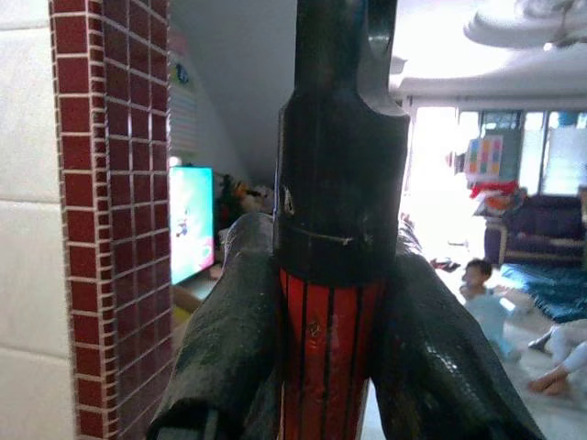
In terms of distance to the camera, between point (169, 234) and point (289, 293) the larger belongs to point (169, 234).
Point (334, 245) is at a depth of 2.5 inches.
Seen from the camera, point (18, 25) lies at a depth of 19.5 inches.
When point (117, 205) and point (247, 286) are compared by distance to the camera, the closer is point (247, 286).
